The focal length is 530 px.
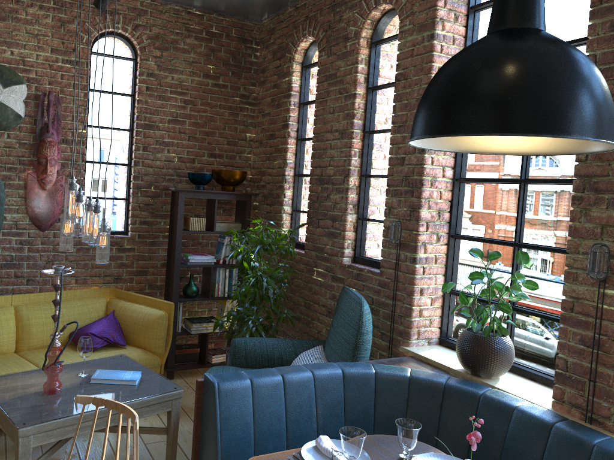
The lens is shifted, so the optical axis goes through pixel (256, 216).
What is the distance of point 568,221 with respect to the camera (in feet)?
8.54

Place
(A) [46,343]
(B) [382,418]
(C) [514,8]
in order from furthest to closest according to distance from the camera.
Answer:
(A) [46,343], (B) [382,418], (C) [514,8]

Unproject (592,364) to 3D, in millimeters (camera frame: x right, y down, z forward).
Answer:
(1394, 615, 2190)

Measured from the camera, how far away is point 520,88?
4.05 feet

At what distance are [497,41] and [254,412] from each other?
1.84 m

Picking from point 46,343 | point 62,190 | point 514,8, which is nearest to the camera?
point 514,8

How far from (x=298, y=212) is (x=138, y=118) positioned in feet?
5.36

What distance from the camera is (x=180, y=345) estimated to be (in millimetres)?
4829

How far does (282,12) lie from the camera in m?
4.72

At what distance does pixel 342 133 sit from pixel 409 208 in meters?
0.90

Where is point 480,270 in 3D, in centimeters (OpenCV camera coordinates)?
(130, 31, 306)

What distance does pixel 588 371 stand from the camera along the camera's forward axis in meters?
2.21

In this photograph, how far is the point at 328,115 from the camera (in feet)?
13.2

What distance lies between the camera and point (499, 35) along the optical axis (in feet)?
4.49

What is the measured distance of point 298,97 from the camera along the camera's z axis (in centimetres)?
458

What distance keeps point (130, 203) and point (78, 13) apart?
165 centimetres

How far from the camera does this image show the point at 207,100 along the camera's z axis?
4936 millimetres

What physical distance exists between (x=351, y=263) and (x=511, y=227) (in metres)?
1.20

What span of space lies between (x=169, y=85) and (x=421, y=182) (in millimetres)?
2596

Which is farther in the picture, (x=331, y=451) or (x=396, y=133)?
(x=396, y=133)

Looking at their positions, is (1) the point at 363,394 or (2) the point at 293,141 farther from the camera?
(2) the point at 293,141

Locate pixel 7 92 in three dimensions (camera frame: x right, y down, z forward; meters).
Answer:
(-1.92, -0.95, 4.06)

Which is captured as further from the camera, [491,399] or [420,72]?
[420,72]
